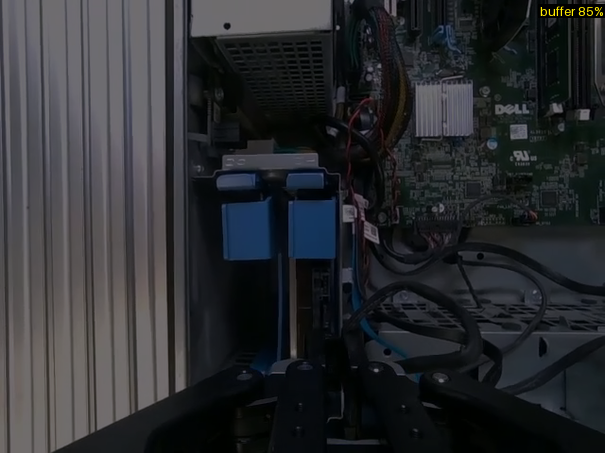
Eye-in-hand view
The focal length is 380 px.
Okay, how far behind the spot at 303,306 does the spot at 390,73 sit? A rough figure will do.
About 6 centimeters.
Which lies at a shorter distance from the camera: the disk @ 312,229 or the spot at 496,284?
The disk @ 312,229, it seems.
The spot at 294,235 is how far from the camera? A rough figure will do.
The camera is 17 centimeters from the spot at 294,235.
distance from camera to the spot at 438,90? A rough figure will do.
29 centimeters or so.
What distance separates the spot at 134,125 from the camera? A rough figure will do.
Roughly 34 centimeters.
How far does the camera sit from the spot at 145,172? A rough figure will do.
34 centimeters.
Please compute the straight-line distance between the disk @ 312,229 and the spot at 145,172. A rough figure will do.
Straight line: 23 centimeters.
